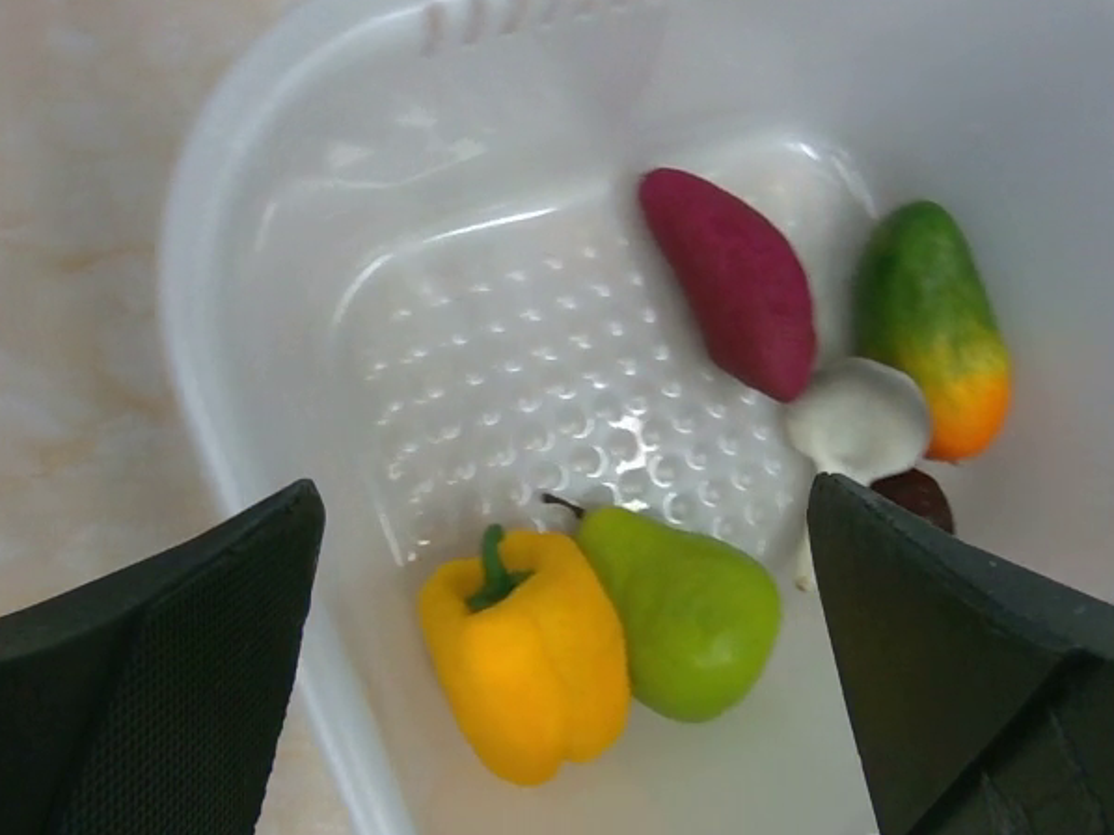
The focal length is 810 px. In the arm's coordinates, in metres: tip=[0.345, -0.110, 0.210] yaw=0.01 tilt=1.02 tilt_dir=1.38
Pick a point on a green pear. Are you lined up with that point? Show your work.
Green pear: pixel (697, 599)
Going straight down, the gripper lands at: (431, 488)
Error right in the image ≈ 0.092 m
Error up in the image ≈ -0.041 m
Image right, in the arm's axes = (cos(yaw), sin(yaw)) = (cos(0.01), sin(0.01)) = (1.000, 0.010)
Image up, in the arm's axes = (-sin(yaw), cos(yaw)) = (-0.010, 1.000)
Move = error right × image right + error up × image up = 0.092 × (1.000, 0.010) + (-0.041) × (-0.010, 1.000) = (0.092, -0.040) m
Target = tip + move = (0.345, -0.110) + (0.092, -0.040) = (0.437, -0.150) m
Distance to move = √(0.092² + (-0.040)²) = 0.100 m
Lined up (within 0.02 m)? 0.100 ≥ 0.02, so no
